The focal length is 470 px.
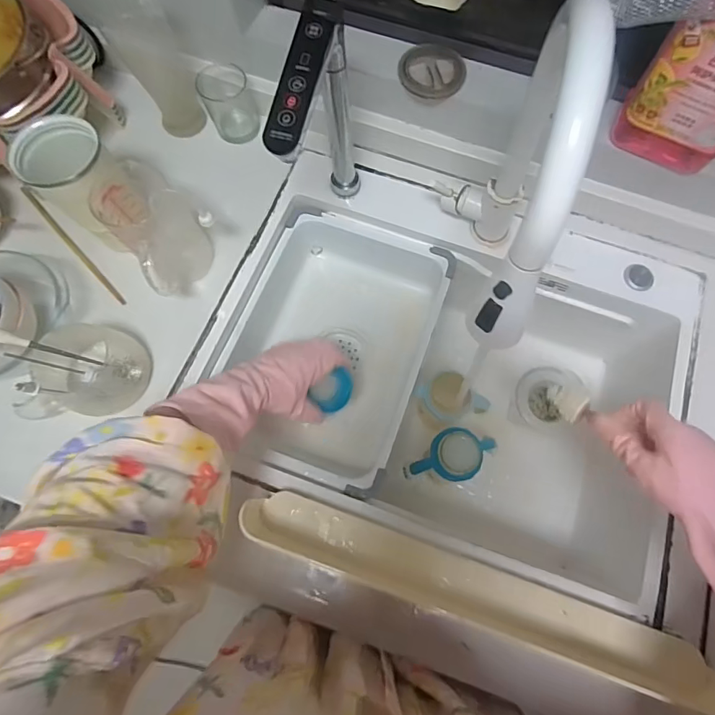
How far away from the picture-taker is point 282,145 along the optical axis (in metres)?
0.39

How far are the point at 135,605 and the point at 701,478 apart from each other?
1.319 ft

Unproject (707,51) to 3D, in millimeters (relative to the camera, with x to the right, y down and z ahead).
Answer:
(321, -281, 379)

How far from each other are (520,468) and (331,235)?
483 mm

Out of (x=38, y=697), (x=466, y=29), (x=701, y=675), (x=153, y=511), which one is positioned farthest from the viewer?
(x=466, y=29)

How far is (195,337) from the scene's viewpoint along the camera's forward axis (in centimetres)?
61.1

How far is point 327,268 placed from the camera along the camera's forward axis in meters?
0.76

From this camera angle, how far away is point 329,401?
0.60 metres

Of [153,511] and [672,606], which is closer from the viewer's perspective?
[153,511]

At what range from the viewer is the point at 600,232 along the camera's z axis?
0.62 metres

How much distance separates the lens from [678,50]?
1.285 feet

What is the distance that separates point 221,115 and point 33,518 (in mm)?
570

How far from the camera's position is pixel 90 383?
538 millimetres

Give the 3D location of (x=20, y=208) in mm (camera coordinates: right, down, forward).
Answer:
(-449, -204, 667)

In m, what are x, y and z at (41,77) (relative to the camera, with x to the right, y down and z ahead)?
(-0.380, -0.343, 0.588)

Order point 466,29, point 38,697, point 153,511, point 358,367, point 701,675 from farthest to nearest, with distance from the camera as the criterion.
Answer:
point 358,367
point 466,29
point 701,675
point 153,511
point 38,697

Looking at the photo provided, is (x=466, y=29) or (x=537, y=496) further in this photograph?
(x=537, y=496)

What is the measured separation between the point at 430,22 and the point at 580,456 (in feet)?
2.16

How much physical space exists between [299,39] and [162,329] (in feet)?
1.24

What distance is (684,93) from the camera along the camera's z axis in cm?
42.1

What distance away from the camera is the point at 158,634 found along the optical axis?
0.34 meters

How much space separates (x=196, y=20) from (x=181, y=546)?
597 mm

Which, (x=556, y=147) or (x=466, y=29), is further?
(x=466, y=29)
